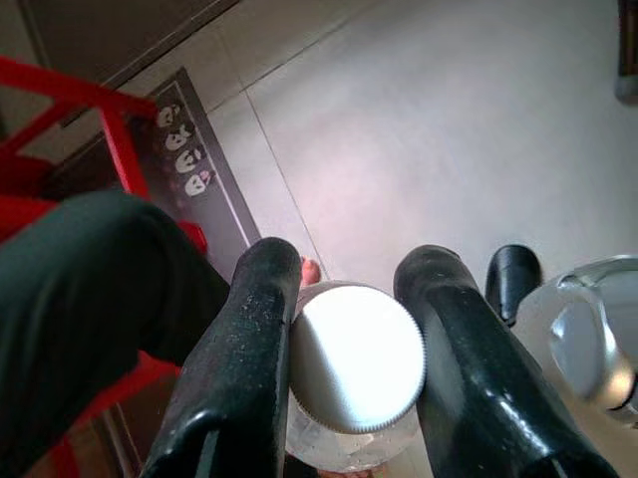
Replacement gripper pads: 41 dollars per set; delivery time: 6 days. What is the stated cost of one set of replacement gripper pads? A set of replacement gripper pads costs 41 dollars.
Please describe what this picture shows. Two black gripper fingers hold a clear container with a round silvery-white cap above a grey tiled floor, with a red frame and a person's dark-clothed leg at the left and a transparent object at the right.
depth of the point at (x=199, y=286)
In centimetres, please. 35.7
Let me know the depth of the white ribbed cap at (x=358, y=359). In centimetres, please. 7.4
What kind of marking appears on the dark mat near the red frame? A row of pale printed figures.
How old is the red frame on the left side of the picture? The photo cannot show that.
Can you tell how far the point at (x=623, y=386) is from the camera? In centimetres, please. 24.2
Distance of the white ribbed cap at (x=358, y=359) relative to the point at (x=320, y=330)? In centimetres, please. 0.9
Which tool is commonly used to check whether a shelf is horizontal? A spirit level.
